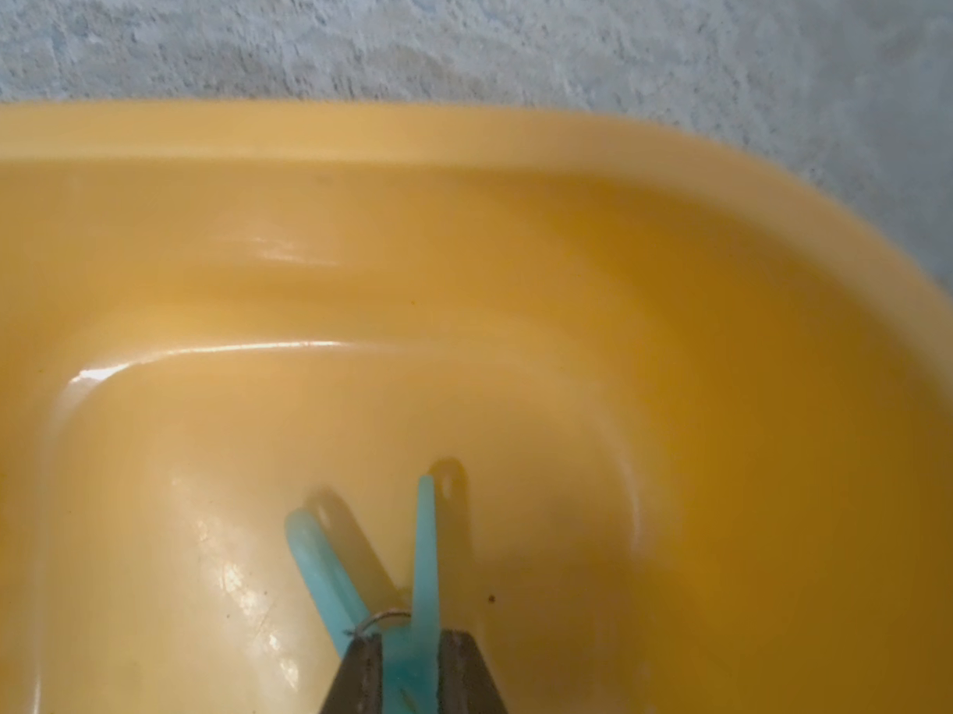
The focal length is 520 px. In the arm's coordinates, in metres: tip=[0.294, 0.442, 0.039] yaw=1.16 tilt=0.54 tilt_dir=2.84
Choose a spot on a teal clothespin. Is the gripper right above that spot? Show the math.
Teal clothespin: pixel (424, 551)
Where the gripper would land: (417, 631)
Offset right in the picture ≈ 0.001 m
Offset up in the picture ≈ 0.015 m
Picture right, in the arm's axes = (cos(yaw), sin(yaw)) = (cos(1.16), sin(1.16)) = (0.399, 0.917)
Picture up, in the arm's axes = (-sin(yaw), cos(yaw)) = (-0.917, 0.399)
Move = offset right × picture right + offset up × picture up = 0.001 × (0.399, 0.917) + 0.015 × (-0.917, 0.399) = (-0.013, 0.007) m
Target = tip + move = (0.294, 0.442) + (-0.013, 0.007) = (0.281, 0.449) m
Distance to move = √((-0.013)² + 0.007²) = 0.015 m
Lined up (within 0.02 m)? 0.015 < 0.02, so yes
